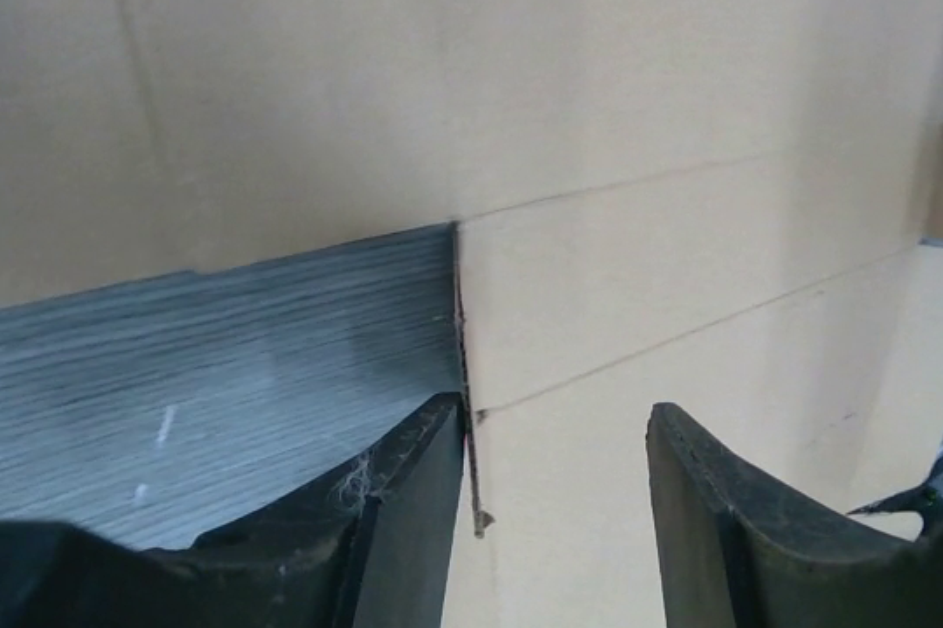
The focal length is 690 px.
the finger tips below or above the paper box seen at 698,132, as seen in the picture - below
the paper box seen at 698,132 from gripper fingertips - 11.7 cm
